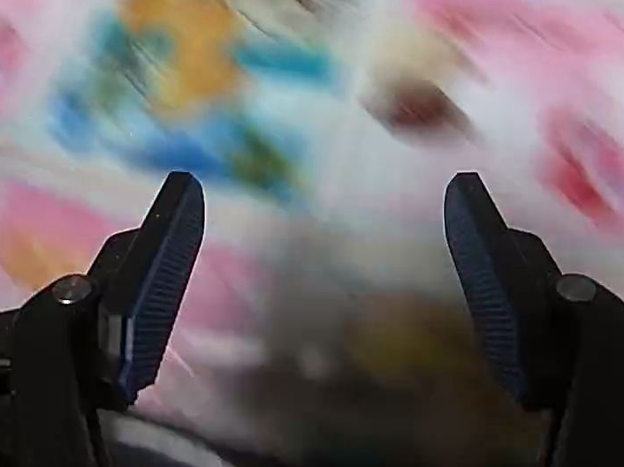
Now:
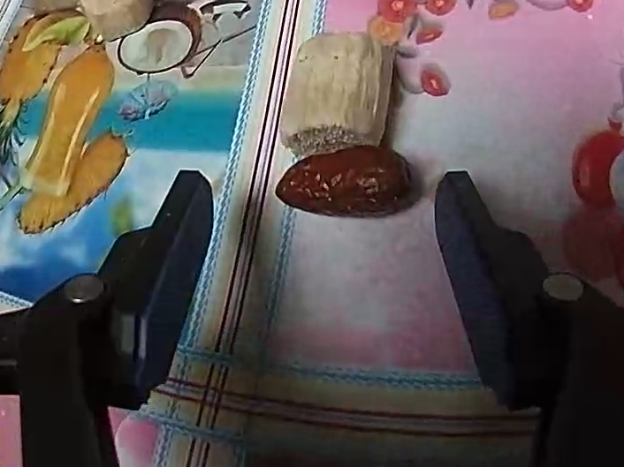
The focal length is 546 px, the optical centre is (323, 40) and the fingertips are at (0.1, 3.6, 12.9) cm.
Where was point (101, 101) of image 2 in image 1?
[225, 41]
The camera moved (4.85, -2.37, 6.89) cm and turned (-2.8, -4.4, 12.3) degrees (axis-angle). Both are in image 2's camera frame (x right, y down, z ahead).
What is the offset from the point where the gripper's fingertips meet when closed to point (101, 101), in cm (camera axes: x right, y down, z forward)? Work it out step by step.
In image 1: (225, 41)
Lens distortion: too large to triangulate
Depth by eye: about 16.8 cm
Right of the camera: about -7.3 cm
Down from the camera: about 2.0 cm
Offset = (right, down, depth) - fingertips = (-7.3, 2.0, 16.8) - (0.1, 3.6, 12.9) = (-7.4, -1.6, 3.9) cm
Between the fingers? no
